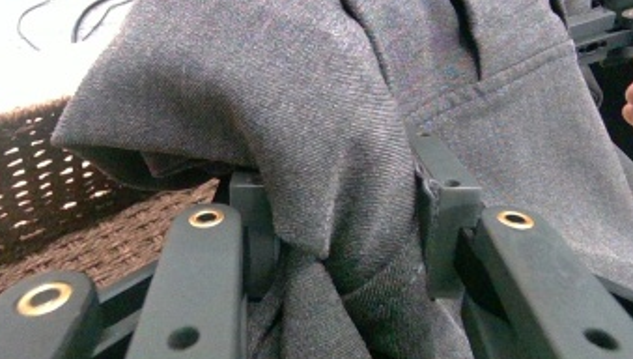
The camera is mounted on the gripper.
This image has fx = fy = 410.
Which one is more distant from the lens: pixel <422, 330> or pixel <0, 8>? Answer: pixel <0, 8>
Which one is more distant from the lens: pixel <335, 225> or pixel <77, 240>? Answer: pixel <77, 240>
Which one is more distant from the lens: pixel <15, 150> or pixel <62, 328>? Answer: pixel <15, 150>
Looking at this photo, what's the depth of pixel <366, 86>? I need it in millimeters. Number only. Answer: 80
